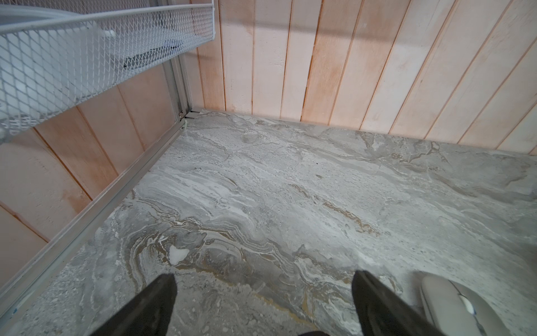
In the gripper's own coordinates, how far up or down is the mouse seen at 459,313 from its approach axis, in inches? down 3.7
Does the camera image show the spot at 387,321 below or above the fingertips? below
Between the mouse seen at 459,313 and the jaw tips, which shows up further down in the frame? the mouse seen at 459,313
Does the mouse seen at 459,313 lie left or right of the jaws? right
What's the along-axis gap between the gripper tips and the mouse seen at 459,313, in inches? 1.3
